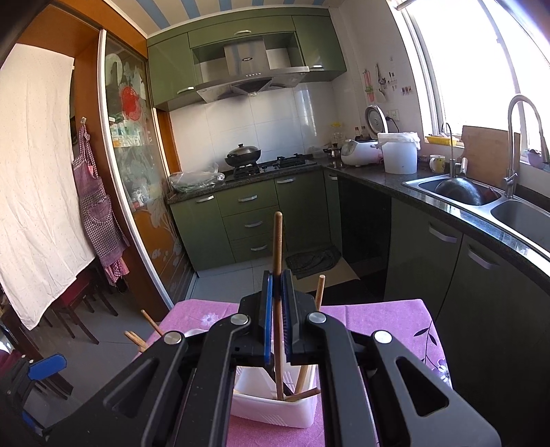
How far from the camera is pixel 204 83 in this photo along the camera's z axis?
4.336 ft

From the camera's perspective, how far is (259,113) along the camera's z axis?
6.194 feet

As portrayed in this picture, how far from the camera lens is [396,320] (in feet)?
1.04

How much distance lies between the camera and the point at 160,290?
1.19 metres

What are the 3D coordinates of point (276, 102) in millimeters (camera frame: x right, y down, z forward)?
(35, -1250, 1865)

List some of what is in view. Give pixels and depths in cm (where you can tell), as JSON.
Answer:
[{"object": "holder", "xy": [275, 409], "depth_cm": 13.2}, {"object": "sink", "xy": [496, 213]}, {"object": "upright chopstick", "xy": [277, 240]}]

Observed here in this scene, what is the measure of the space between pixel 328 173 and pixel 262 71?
3.243 ft

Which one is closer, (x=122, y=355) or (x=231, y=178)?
(x=122, y=355)

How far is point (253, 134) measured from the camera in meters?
1.95

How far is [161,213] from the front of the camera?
4.836 ft

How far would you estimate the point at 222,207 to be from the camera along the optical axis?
5.354 feet

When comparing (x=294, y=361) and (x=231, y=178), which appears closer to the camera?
(x=294, y=361)

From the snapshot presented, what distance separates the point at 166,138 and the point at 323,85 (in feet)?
5.52

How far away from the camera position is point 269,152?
79.78 inches

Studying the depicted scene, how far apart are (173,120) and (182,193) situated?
84.9cm

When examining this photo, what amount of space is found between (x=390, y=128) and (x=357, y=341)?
168.3 centimetres

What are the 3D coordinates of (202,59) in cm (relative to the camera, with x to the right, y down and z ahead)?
(-68.6, -163.5, 150.0)
